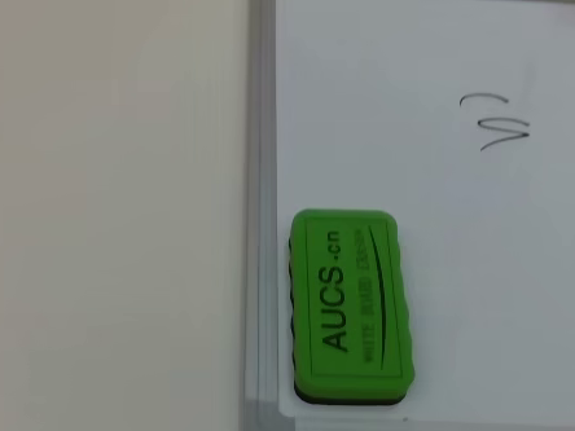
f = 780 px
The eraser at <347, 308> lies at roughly 15.8in from the camera.
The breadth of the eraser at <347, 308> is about 2.3in.
